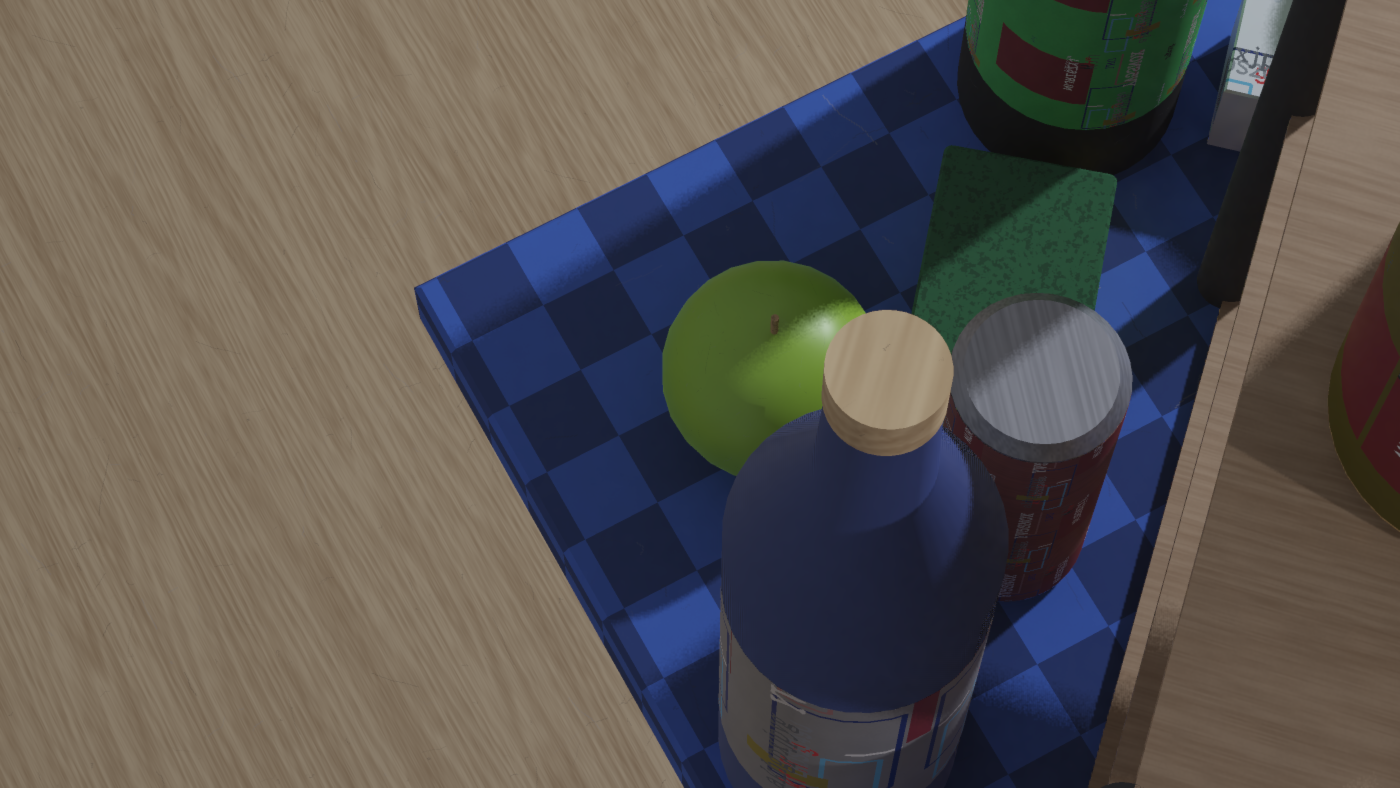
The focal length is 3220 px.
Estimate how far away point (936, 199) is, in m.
1.059
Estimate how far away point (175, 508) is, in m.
1.938
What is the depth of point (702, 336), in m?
1.012
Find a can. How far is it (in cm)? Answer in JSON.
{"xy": [1040, 424], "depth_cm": 92.1}
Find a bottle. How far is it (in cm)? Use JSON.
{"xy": [858, 576], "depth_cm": 81.3}
